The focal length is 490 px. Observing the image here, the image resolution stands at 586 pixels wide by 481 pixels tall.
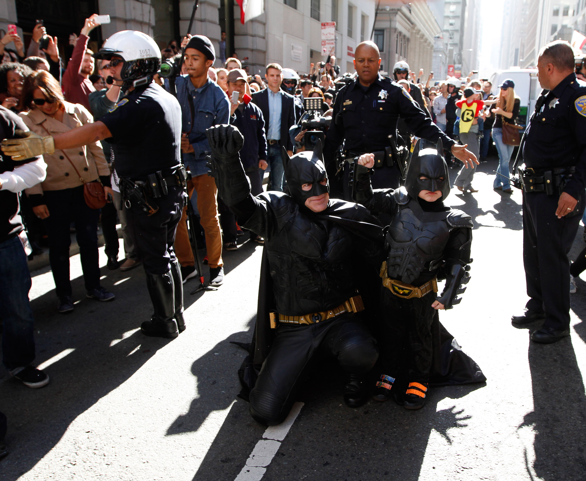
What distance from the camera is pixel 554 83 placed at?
3527 mm

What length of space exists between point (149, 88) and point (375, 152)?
191 centimetres

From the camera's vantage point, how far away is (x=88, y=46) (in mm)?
10516

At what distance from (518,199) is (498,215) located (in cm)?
136

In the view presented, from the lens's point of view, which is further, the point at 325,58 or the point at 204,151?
the point at 325,58

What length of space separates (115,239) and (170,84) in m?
1.87

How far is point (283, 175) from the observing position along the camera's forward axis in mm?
7566

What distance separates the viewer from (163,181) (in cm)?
364

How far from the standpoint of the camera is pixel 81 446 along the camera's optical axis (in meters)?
2.68

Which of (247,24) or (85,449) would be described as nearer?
(85,449)

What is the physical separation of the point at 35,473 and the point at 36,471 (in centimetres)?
2

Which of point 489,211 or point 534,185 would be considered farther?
point 489,211

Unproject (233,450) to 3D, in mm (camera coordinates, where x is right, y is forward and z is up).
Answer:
(-319, 2598, -1118)

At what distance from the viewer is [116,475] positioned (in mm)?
2432

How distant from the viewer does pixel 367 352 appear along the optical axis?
285 centimetres

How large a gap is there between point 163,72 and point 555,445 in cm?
414

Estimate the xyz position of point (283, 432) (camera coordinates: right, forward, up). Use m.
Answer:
(-0.05, 2.73, -1.08)

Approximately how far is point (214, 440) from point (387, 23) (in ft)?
141

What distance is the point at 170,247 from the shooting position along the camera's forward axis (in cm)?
402

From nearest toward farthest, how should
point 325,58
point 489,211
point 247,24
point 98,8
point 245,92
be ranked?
point 245,92, point 489,211, point 98,8, point 247,24, point 325,58

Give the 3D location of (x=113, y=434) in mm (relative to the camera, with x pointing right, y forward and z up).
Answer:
(-1016, 2764, -1101)

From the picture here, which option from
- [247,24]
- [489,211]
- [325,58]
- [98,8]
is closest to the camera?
[489,211]

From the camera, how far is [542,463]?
242cm
